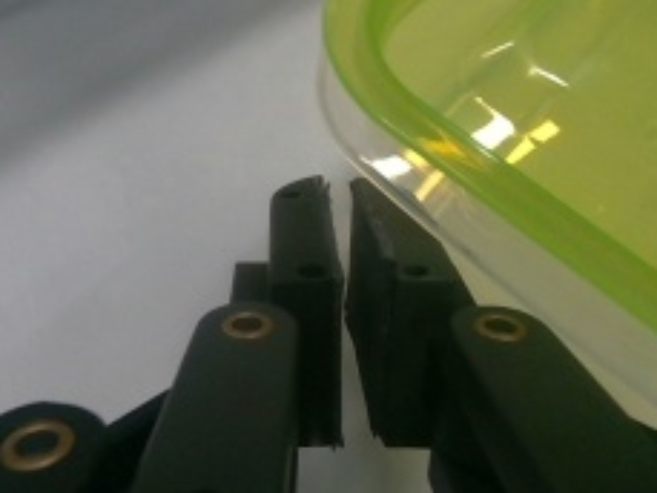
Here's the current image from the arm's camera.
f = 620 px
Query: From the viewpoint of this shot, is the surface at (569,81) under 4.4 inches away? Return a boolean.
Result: false
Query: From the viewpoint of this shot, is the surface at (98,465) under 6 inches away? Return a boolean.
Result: true
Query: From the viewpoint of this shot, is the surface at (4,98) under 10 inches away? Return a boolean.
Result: true
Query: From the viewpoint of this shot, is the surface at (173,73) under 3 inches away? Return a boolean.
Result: false
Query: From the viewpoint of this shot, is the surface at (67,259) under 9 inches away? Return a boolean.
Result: true
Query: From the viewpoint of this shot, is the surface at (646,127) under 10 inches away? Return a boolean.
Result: true
